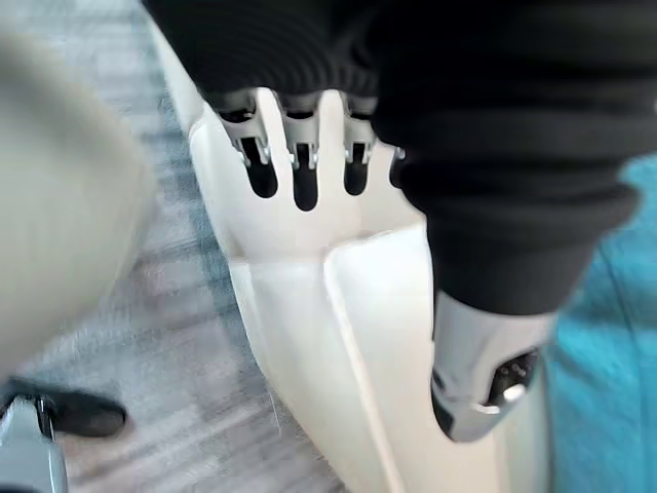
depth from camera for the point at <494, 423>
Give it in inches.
I'd estimate 3.2 inches.
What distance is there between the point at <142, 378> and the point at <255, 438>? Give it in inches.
Roughly 9.6 inches.
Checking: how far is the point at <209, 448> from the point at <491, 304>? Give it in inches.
Somewhere around 27.1 inches.
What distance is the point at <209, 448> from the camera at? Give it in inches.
23.2 inches or so.
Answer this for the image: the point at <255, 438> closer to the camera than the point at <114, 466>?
no
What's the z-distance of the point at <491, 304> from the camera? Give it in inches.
Somewhere near 2.5 inches.
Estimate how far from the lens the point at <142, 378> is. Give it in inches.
Approximately 21.5 inches.
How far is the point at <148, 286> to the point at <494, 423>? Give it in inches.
Close to 23.6 inches.
